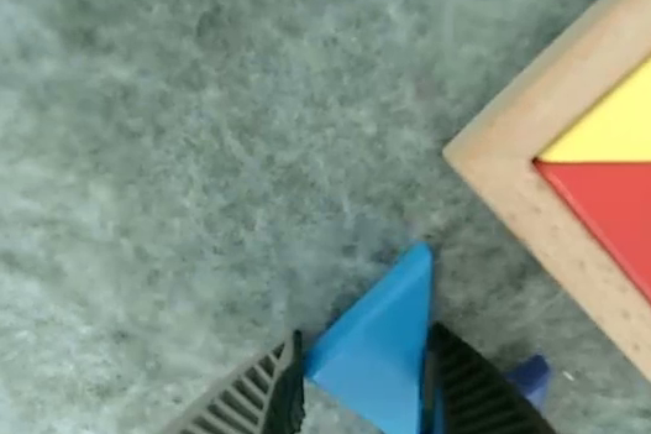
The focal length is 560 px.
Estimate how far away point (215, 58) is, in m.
0.088
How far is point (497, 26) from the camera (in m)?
0.087
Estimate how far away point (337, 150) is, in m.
0.095
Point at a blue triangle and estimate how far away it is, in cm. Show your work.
Position in the image: (367, 360)
Edges: (321, 338), (424, 347)
Span in pixels = sqrt((424 - 321)**2 + (347 - 338)**2) = 103 px
Physical span ~ 2.0 cm
Depth = focal length * physical span / span in pixels = 560 * 2.0 / 103 = 10.9 cm
